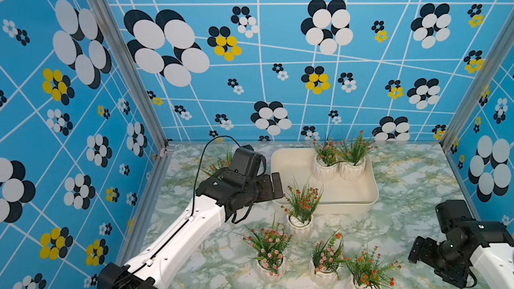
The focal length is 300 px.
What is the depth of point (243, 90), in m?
1.086
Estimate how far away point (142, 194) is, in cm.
112.7
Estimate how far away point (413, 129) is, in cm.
122.4
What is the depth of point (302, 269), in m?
0.899
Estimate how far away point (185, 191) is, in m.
1.084
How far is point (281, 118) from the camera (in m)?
1.186
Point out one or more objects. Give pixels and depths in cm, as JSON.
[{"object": "orange flower pot", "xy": [362, 145], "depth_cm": 101.9}]
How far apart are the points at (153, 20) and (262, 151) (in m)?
0.579
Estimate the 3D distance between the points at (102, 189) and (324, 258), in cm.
67.9
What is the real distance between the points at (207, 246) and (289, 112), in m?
0.579
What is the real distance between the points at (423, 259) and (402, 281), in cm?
20.9
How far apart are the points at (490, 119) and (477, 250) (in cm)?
67.5
